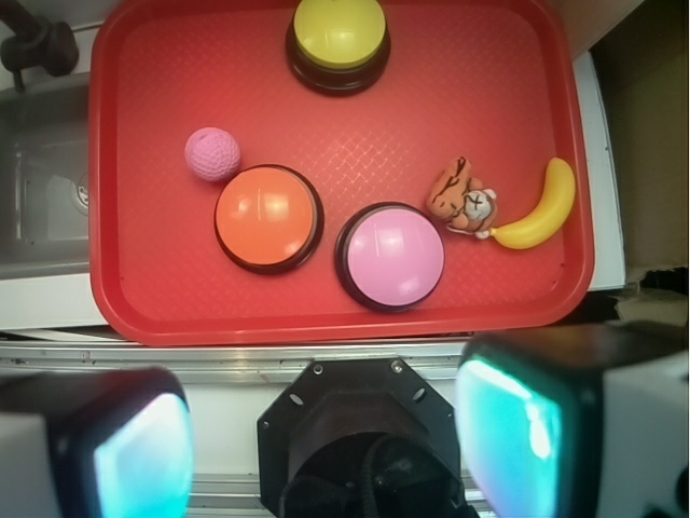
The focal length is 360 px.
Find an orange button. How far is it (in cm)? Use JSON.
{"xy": [267, 216], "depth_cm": 25.9}
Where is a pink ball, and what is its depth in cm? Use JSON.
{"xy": [212, 154], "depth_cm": 25.6}
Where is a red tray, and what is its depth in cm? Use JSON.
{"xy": [325, 313], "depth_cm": 28.6}
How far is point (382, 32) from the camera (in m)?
0.260
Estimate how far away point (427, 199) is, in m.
0.276
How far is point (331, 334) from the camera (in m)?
0.278
